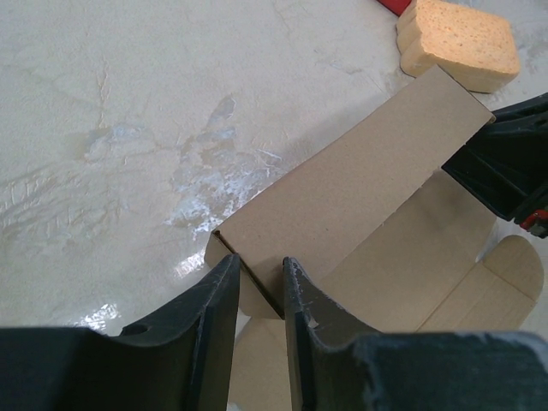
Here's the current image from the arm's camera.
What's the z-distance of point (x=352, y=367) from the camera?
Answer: about 0.037 m
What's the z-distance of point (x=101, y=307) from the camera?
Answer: about 0.210 m
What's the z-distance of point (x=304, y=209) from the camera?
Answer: about 0.159 m
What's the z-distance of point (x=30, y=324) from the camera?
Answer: about 0.199 m
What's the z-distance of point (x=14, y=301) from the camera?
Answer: about 0.201 m
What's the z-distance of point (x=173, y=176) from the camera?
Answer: about 0.244 m
